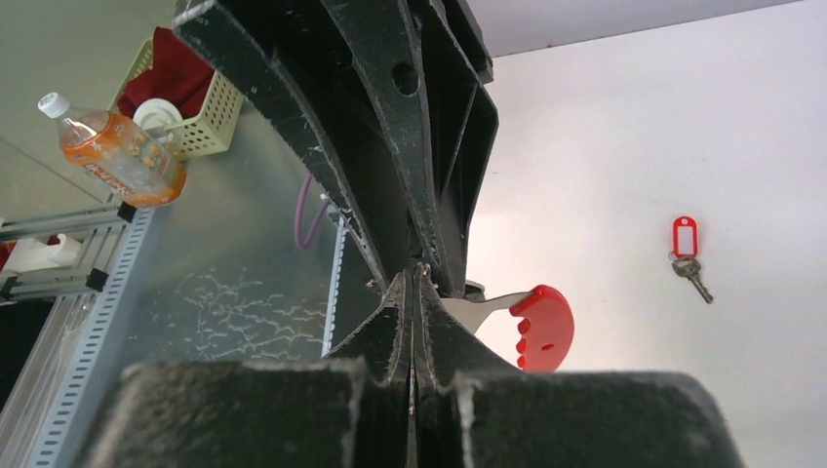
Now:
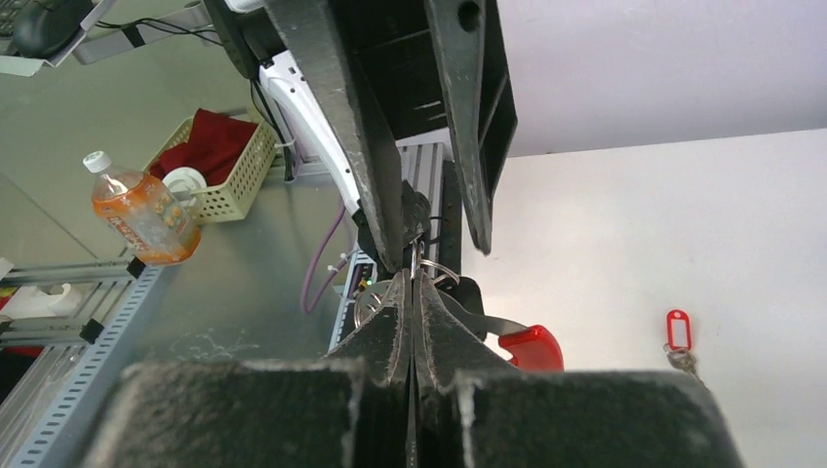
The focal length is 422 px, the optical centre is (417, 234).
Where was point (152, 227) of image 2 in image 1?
[132, 171]
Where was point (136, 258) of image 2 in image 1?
[124, 203]
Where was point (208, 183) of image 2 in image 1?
[183, 115]
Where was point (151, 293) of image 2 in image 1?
[148, 237]
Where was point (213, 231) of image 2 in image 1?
[198, 166]
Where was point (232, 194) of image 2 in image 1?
[210, 125]
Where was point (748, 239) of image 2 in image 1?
[766, 131]
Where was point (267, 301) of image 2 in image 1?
[264, 236]
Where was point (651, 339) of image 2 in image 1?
[656, 248]
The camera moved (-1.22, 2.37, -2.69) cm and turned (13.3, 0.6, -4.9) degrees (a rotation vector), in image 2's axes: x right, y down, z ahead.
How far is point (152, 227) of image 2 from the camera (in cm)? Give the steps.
In image 1: (132, 171)
Lens distortion: small
With the camera's turn undone = (132, 171) rotated by (-13.3, -0.6, 4.9) degrees = (132, 245)
Disparity in x = 132 - 152 = -20 px
Pixels from centre = 132 - 417 = -285 px
Depth = (focal length * move right - pixels from centre * move ahead) / disparity = (422 * (-1.22) - (-285) * (-2.69)) / (-20) = (-514.84 - 766.65) / (-20) = -1281.49 / (-20) = 64.1 cm
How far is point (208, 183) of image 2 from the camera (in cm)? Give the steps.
In image 1: (183, 115)
Lens distortion: small
With the camera's turn undone = (183, 115) rotated by (-13.3, -0.6, 4.9) degrees = (194, 197)
Disparity in x = 194 - 208 = -14 px
Pixels from centre = 194 - 417 = -223 px
Depth = (focal length * move right - pixels from centre * move ahead) / disparity = (422 * (-1.22) - (-223) * (-2.69)) / (-14) = (-514.84 - 599.87) / (-14) = -1114.71 / (-14) = 79.6 cm
